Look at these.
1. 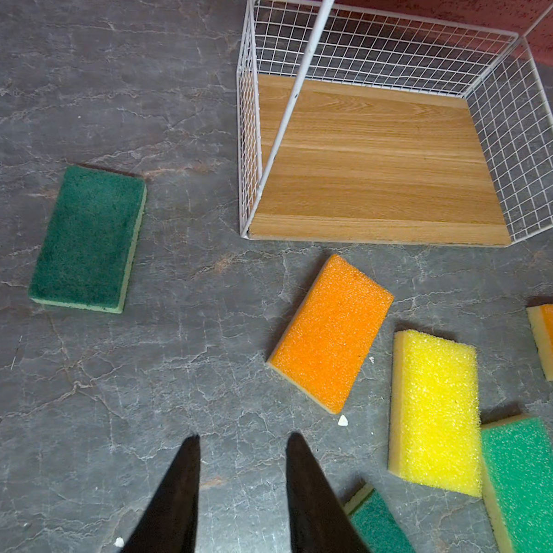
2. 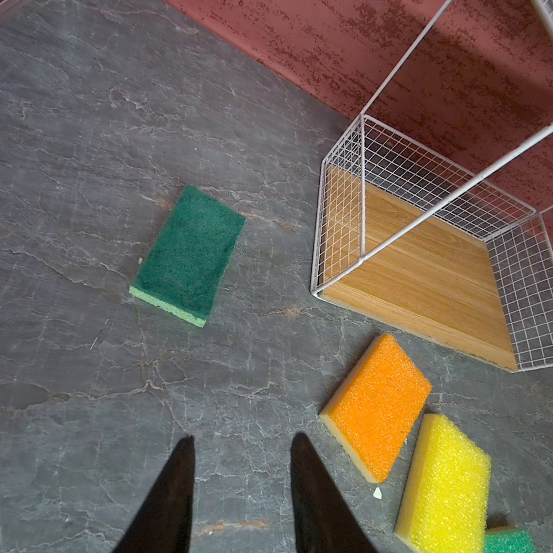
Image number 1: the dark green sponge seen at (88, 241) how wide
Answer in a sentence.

It measures about 7.2 centimetres.

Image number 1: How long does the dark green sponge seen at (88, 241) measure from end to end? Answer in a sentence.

It comes to about 11.8 centimetres.

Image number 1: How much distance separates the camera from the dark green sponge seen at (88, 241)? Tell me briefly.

Somewhere near 26.2 centimetres.

